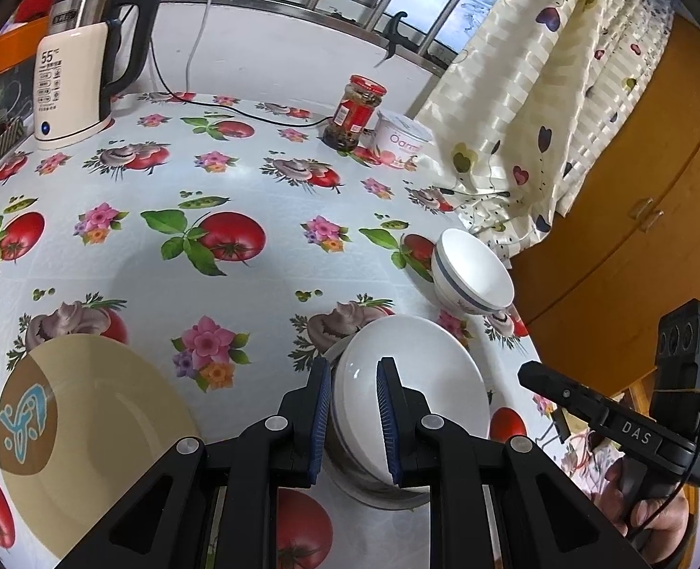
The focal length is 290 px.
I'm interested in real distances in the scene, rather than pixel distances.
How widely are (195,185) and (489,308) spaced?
344 millimetres

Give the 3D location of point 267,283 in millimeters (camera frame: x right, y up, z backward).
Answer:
(-72, 1, -248)

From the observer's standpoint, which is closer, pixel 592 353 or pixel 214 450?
pixel 214 450

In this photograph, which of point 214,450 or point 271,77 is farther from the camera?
point 271,77

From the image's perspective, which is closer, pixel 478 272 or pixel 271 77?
pixel 478 272

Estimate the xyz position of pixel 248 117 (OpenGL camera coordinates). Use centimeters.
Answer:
(-18.1, 30.0, -44.0)

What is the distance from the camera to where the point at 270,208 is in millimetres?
309

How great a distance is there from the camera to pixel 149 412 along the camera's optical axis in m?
0.12

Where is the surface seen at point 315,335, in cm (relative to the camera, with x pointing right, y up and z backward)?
(-2.8, -4.2, -23.7)

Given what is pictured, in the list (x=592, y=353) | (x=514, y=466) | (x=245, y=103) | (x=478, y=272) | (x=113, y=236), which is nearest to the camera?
(x=514, y=466)

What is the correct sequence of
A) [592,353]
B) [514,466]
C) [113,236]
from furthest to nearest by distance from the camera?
[592,353]
[113,236]
[514,466]

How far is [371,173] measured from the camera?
0.47 meters

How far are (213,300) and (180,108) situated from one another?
1.336ft

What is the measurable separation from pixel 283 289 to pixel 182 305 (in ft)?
0.29

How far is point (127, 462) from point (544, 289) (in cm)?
115.2

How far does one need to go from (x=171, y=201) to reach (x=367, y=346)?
9.74 inches

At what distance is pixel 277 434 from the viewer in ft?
0.23

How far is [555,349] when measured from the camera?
2.768ft

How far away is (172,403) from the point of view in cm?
13.2

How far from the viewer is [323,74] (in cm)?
51.9

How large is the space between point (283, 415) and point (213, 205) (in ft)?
0.85

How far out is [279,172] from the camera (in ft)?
1.19

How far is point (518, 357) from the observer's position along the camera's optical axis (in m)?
0.34
